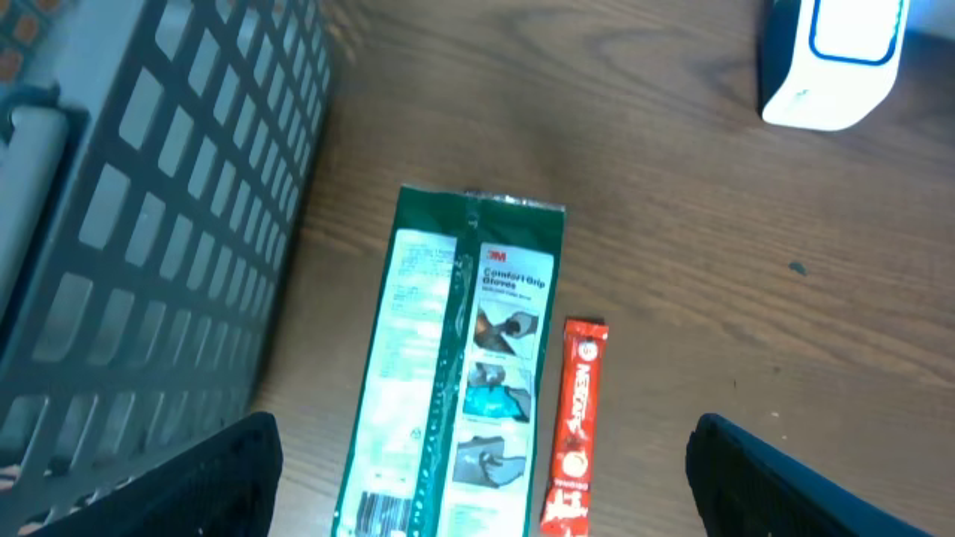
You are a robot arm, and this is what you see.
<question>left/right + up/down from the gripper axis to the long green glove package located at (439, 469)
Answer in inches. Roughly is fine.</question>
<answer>You'd move 1 in left and 8 in down.</answer>
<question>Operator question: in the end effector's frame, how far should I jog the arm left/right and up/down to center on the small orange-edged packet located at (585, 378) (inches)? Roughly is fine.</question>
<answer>It's 3 in right and 6 in down.</answer>
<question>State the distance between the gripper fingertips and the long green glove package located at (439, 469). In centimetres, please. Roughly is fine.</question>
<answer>Close to 27 cm.</answer>
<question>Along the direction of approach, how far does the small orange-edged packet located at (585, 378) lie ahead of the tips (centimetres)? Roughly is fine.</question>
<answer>About 22 cm.</answer>
